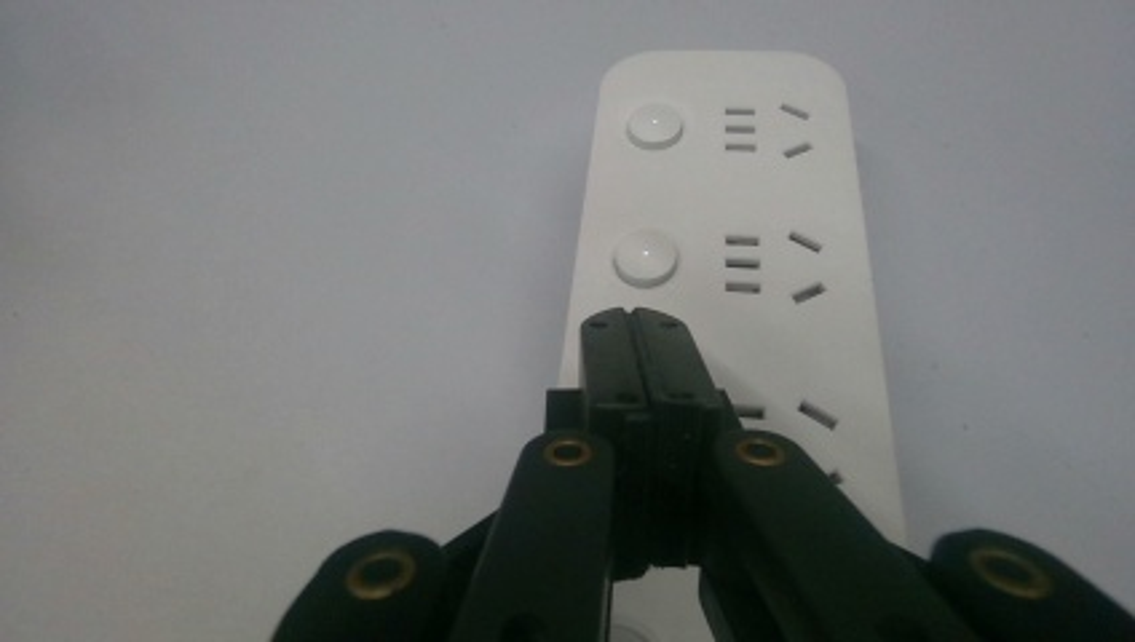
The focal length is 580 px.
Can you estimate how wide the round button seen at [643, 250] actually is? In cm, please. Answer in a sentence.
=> The physical width of the round button seen at [643, 250] comes out to 1.4 centimetres.
